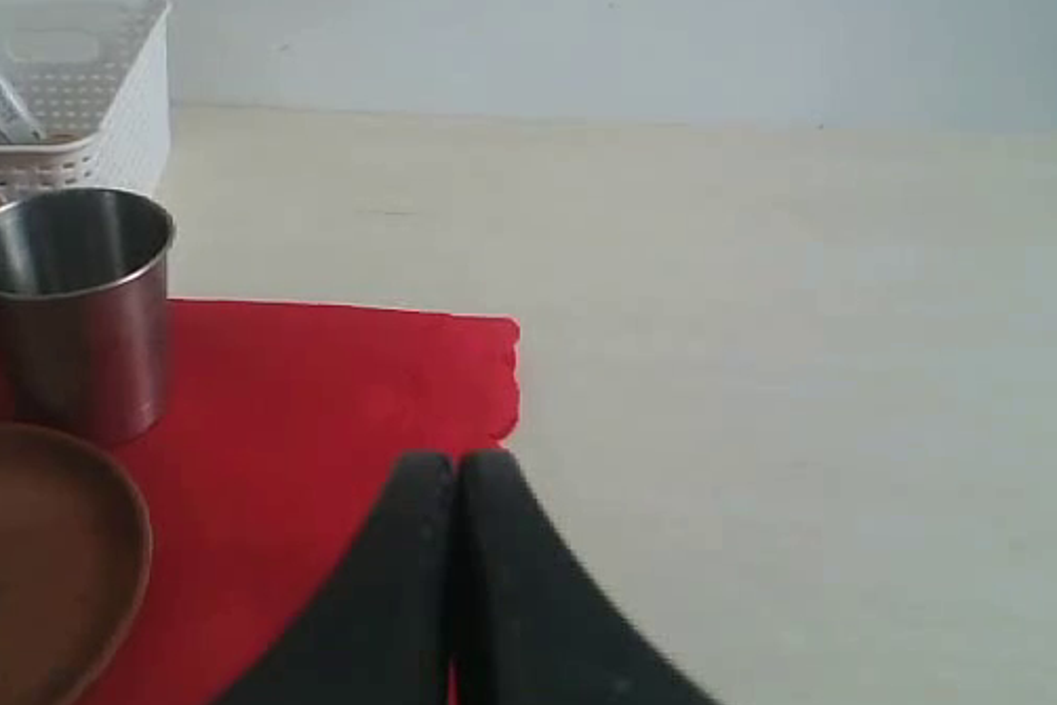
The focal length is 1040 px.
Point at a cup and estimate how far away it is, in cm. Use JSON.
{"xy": [62, 268], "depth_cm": 41.6}
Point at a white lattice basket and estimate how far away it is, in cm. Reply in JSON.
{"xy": [85, 57], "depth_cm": 62.7}
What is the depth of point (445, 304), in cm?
50.4
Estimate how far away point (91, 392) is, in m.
0.38
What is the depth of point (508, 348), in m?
0.46
